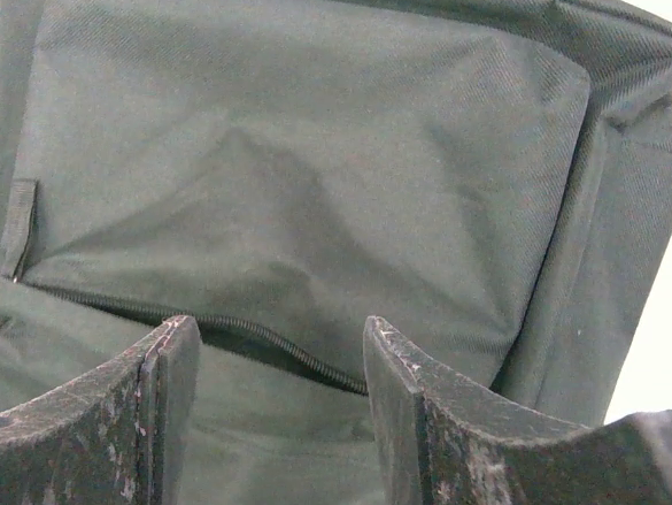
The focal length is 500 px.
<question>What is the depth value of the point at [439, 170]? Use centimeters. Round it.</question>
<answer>22 cm.</answer>
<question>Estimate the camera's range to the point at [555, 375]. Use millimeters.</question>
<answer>229 mm.</answer>
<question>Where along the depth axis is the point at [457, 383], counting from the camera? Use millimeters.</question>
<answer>93 mm.</answer>
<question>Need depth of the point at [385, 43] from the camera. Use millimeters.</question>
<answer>214 mm.</answer>
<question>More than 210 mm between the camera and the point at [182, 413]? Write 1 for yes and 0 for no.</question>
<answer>0</answer>
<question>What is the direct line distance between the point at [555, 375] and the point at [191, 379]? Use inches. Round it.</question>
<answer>7 in.</answer>
